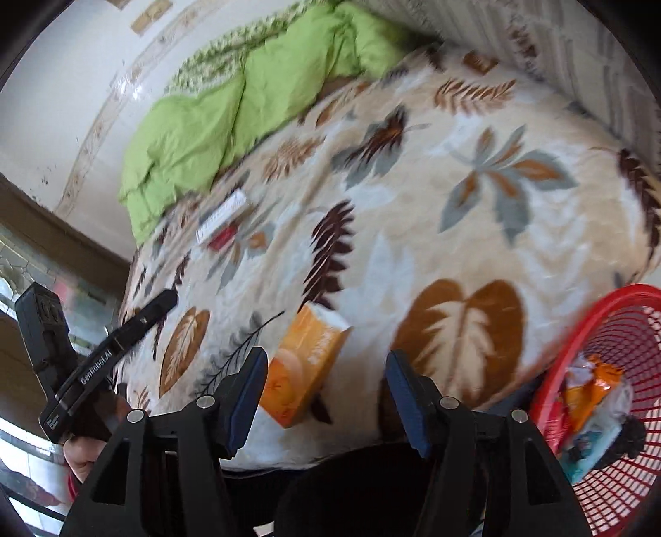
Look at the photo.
Input: Tell me the distance between the camera and the spot at (279,277). Give it in cm.
Output: 28.5 centimeters
Input: Looking at this photo, what's the depth of the spot at (495,248)? Give it in cm.
Output: 16.7 centimeters
Input: How far into the scene is the spot at (156,215), counting from the camera? Give it in cm.
Output: 67.4 centimeters
Input: Give the depth of the spot at (450,276) relative to the camera. Give it in cm.
Output: 17.9 centimeters
Input: Tell me the distance from the viewpoint to the spot at (286,283). Give it in cm.
Output: 27.5 centimeters
Input: Where along the depth axis is the spot at (489,395), counting from the camera? Give it in cm.
Output: 14.2 centimeters
Input: What is the depth value of the spot at (245,272)? Give it in cm.
Output: 33.7 centimeters
Input: So how far is the spot at (156,215) from the spot at (450,276)? Give it in cm.
Output: 84.9 centimeters
